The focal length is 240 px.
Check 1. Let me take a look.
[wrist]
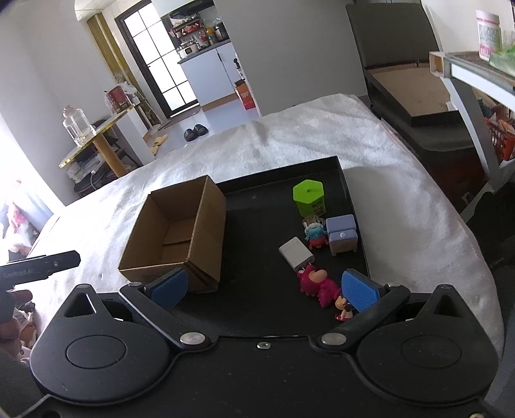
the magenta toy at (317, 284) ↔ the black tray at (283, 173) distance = 24.9 cm
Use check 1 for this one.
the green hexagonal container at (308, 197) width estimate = 4.8 cm
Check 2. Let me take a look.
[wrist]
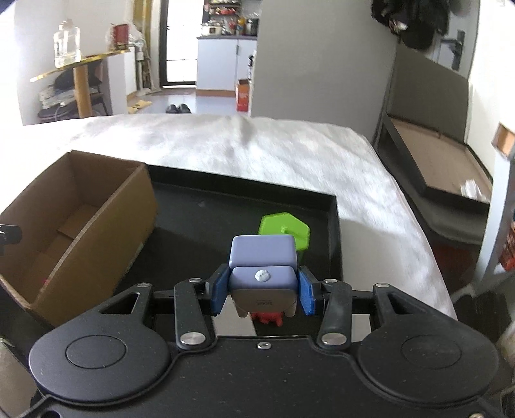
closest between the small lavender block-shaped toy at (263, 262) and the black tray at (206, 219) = the small lavender block-shaped toy
